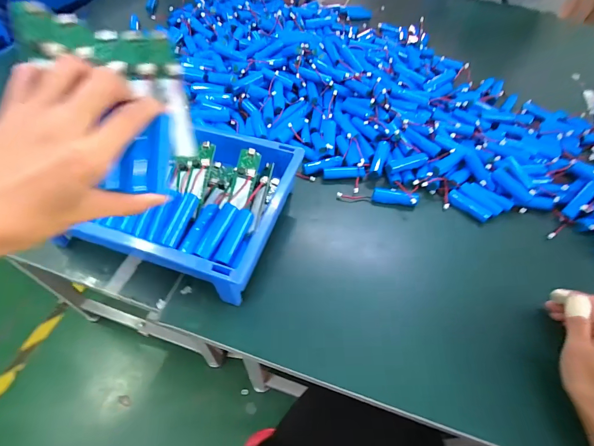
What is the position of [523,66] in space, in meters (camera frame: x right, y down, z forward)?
(0.750, -0.518, 1.074)

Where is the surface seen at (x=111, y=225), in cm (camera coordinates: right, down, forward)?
(-21.1, 0.3, 36.9)

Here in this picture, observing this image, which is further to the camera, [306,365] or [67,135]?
[306,365]

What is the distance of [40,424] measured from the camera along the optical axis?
3.145 ft

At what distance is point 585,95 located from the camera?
0.703 meters

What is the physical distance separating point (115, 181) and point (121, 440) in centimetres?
108.2

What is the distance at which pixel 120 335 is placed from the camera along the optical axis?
3.553 feet

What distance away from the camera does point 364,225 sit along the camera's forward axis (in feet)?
1.640

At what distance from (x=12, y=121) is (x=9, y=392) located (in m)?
1.169

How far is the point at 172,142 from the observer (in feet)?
0.943

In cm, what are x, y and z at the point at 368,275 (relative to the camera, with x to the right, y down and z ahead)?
(10.8, 7.9, 48.7)

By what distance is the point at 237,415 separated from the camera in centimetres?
99.5

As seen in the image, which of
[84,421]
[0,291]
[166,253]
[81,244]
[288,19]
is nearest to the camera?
[166,253]

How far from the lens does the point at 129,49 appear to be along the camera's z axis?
28.4 centimetres

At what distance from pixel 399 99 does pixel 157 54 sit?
423mm

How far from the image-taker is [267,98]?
0.604 metres

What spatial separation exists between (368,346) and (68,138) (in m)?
0.431

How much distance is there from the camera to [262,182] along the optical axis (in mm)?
407

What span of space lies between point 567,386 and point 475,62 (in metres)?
1.218

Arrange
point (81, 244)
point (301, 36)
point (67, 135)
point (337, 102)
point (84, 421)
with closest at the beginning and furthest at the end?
point (67, 135), point (81, 244), point (337, 102), point (301, 36), point (84, 421)

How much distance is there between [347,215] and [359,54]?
0.371 metres

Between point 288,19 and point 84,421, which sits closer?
point 288,19
